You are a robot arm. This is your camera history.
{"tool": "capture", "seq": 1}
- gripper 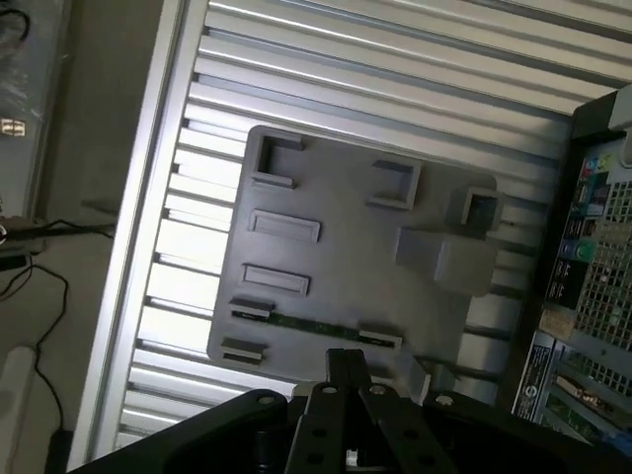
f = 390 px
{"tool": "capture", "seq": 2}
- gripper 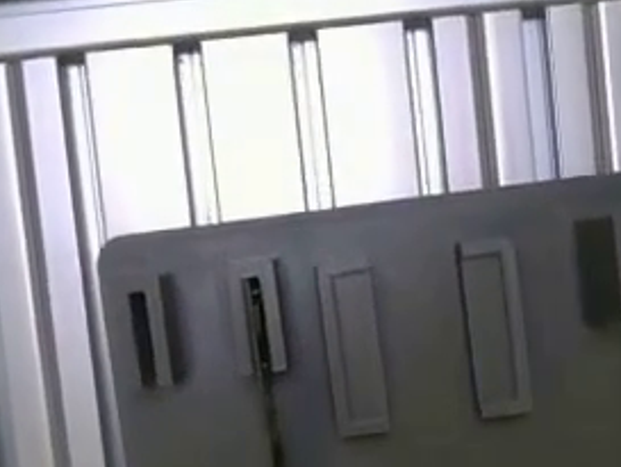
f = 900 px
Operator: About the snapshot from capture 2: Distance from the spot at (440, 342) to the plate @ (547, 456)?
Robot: ~2.1 in
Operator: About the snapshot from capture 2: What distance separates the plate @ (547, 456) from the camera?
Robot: ~11.7 in
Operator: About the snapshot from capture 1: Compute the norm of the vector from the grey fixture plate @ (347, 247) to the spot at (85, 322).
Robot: ~47.3 in
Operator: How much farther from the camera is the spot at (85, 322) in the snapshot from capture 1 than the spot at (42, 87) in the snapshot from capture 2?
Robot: 36.1 in
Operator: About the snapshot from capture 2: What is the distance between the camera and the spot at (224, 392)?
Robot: ~11.8 in
